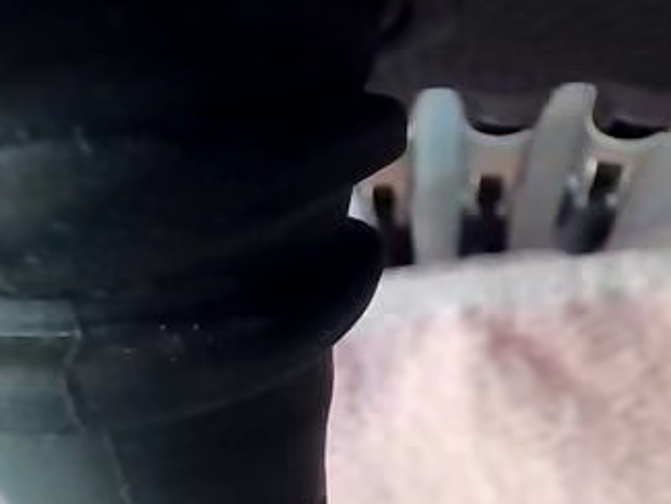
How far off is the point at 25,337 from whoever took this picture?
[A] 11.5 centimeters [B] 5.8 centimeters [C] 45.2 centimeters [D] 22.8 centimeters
[B] 5.8 centimeters
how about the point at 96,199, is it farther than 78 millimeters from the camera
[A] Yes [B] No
[B] No
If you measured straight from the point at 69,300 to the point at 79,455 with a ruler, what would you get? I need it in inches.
0.6 inches
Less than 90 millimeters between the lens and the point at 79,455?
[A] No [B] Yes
[B] Yes
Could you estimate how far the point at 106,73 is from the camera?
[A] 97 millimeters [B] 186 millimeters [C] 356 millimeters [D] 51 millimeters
[D] 51 millimeters
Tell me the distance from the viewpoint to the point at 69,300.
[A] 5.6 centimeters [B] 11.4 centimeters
[A] 5.6 centimeters
